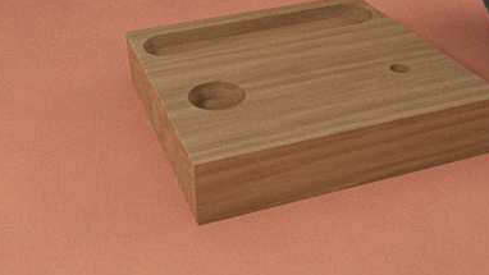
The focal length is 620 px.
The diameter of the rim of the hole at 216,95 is 1.1 in.
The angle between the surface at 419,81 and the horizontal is 0 degrees.
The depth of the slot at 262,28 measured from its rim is 0.4 in.
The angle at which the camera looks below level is 34 degrees.
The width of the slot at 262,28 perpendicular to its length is 1.3 in.
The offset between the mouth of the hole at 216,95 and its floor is 0.4 in.
